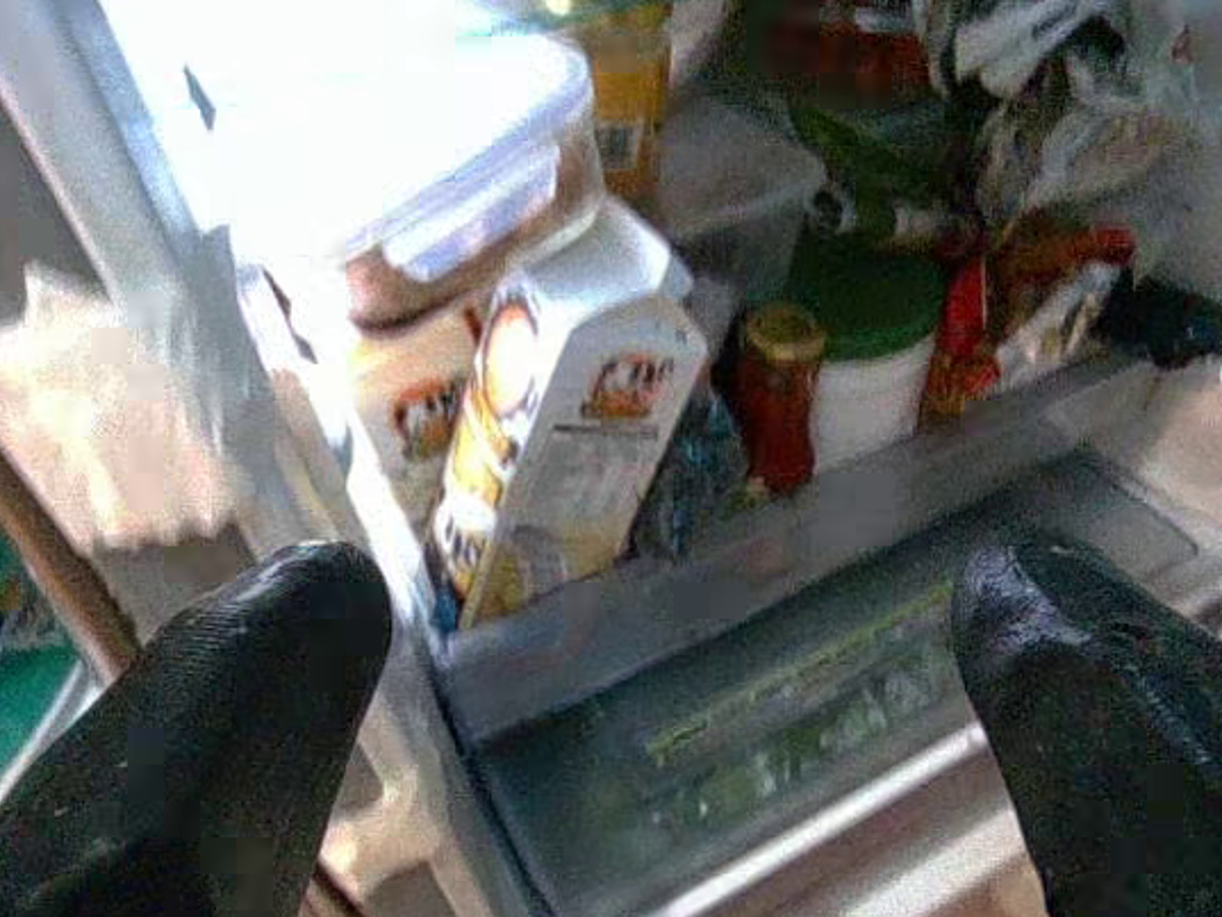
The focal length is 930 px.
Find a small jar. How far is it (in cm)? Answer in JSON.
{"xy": [777, 392], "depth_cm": 44.3}
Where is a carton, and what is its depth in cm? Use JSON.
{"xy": [558, 422], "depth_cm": 37.6}
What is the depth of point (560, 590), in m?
0.442
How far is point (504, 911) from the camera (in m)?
0.377
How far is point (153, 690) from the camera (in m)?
0.069
